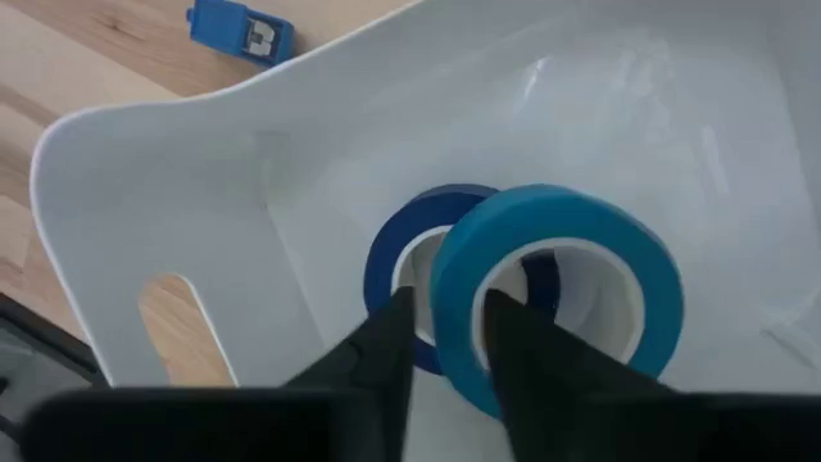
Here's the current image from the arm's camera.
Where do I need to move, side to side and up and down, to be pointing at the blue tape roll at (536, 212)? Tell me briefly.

Roughly 1.8 centimetres to the right and 2.6 centimetres up.

